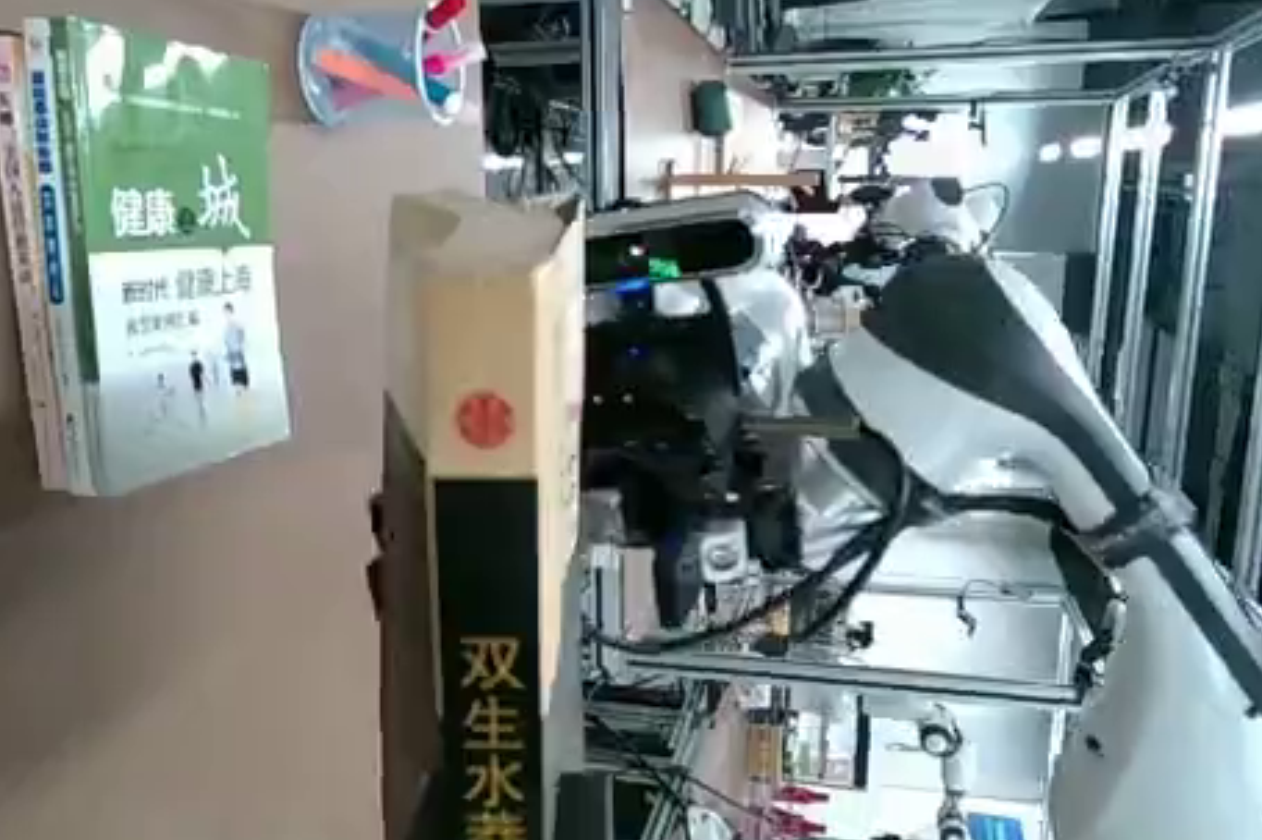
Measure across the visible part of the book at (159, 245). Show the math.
True span ≈ 23.7 cm
Edge pixels: (148, 35), (173, 475)
Span in pixels = √((173 - 148)² + (475 - 35)²) = 441 px
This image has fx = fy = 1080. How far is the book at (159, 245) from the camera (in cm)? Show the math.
Depth = focal length · true span / span in pixels = 1080 · 23.7 / 441 = 58.0 cm
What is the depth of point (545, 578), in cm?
10.8
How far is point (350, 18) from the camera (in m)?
0.802
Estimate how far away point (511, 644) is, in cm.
10.6
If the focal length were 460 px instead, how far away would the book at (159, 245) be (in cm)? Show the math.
Depth = focal length · true span / span in pixels = 460 · 23.7 / 441 = 24.7 cm
